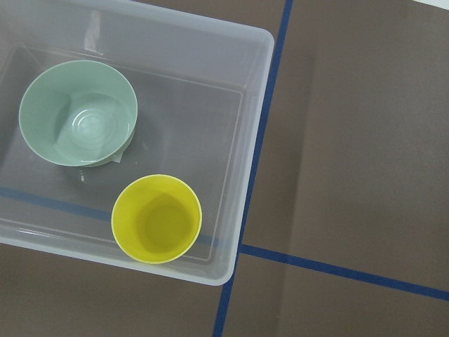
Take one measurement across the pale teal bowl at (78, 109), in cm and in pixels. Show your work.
True size ≈ 11.4 cm
Opposite edges: (78, 60), (78, 166)
Size in pixels = 166 − 60 = 106 px
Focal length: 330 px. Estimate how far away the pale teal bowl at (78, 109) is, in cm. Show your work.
Depth = focal length × true size / size in pixels = 330 × 11.4 / 106 = 35.5 cm
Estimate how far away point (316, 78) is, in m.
0.422
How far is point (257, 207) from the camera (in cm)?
37.4
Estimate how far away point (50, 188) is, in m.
0.362
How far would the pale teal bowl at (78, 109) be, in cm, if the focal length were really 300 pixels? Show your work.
Depth = focal length × true size / size in pixels = 300 × 11.4 / 106 = 32.3 cm
